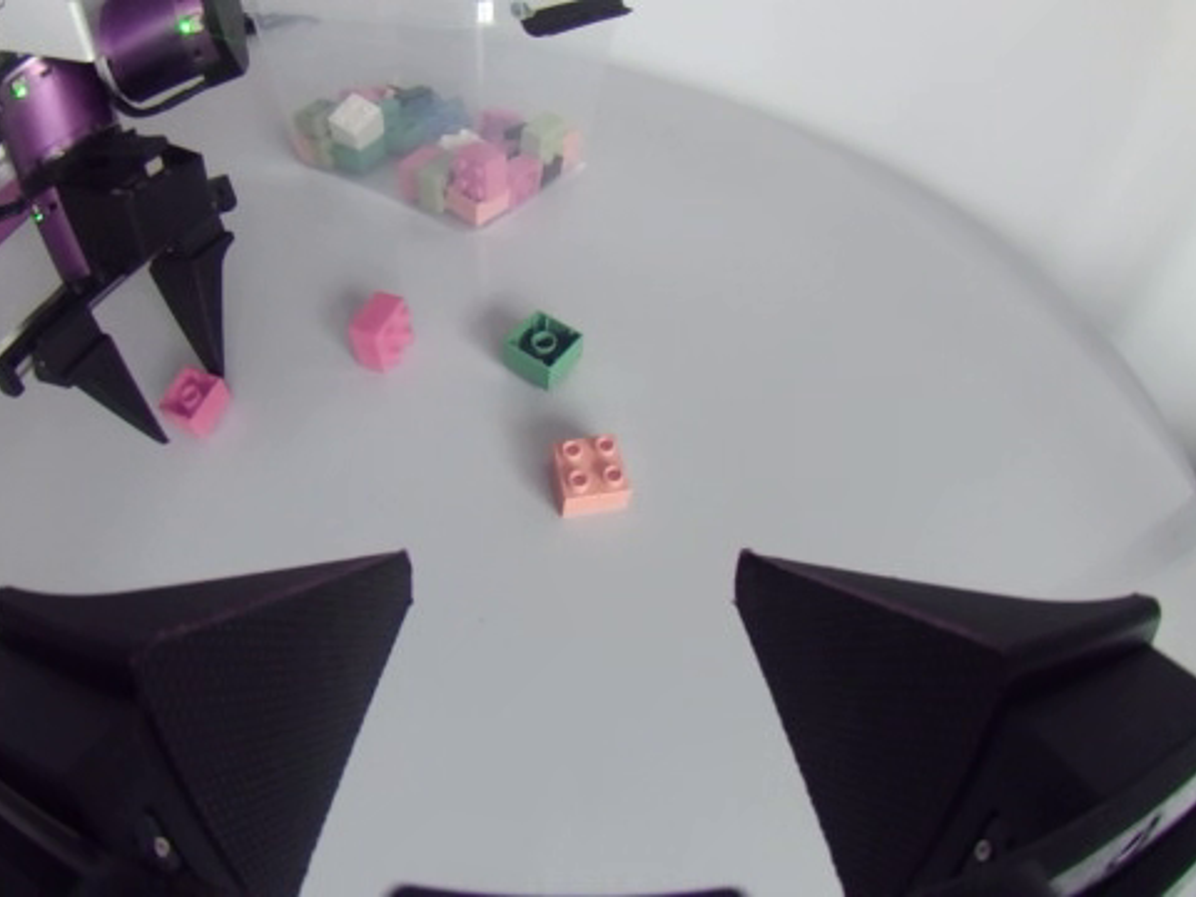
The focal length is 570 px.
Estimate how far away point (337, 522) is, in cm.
25.3
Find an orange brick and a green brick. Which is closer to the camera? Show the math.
Orange brick: pixel (594, 474), depth ≈ 26.0 cm
Green brick: pixel (541, 347), depth ≈ 30.7 cm
Depths: 26.0 < 30.7
Answer: orange brick
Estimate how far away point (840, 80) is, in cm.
50.3
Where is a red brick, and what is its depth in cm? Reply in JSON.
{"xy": [193, 399], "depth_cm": 26.1}
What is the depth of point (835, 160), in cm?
51.9
